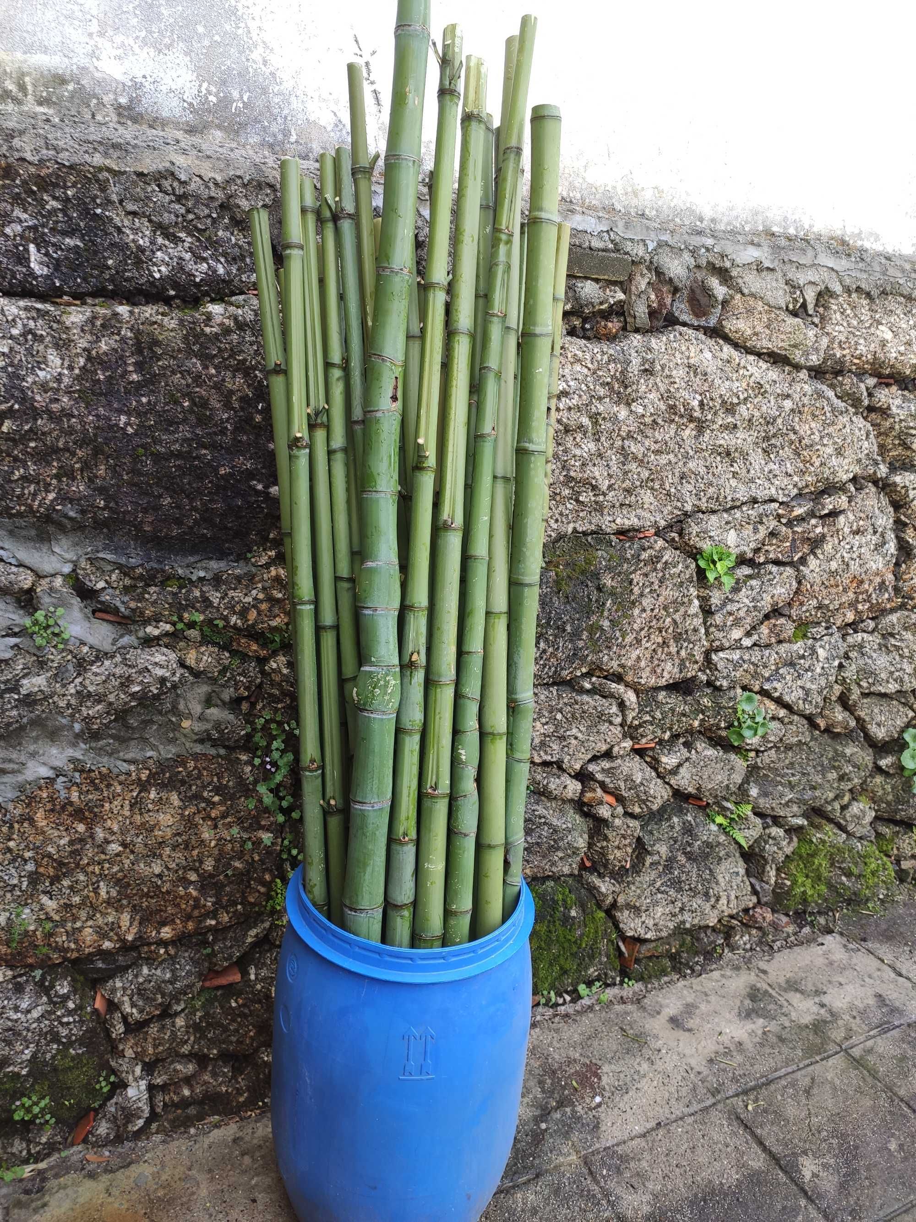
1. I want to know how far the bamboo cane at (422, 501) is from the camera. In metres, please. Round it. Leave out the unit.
1.43
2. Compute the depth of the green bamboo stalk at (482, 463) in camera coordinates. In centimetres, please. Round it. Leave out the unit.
148
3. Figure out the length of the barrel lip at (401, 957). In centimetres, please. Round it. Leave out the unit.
36
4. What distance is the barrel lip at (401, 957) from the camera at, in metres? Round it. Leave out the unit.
1.47
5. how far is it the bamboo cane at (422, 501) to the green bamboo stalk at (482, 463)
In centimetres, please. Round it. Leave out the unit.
12
